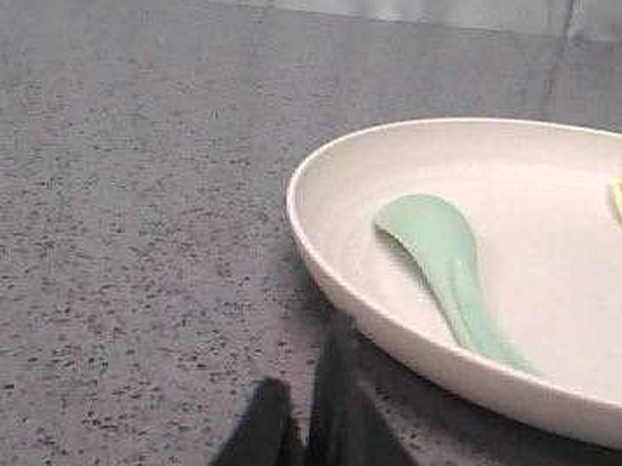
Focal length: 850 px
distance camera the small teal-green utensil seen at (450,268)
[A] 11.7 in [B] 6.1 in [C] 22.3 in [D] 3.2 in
A
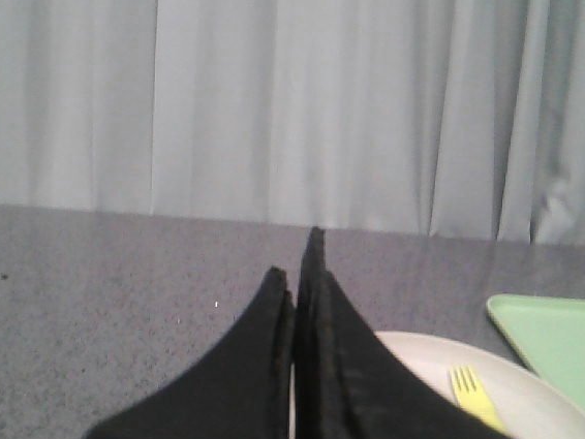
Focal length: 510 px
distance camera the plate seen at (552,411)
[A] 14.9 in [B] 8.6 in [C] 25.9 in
A
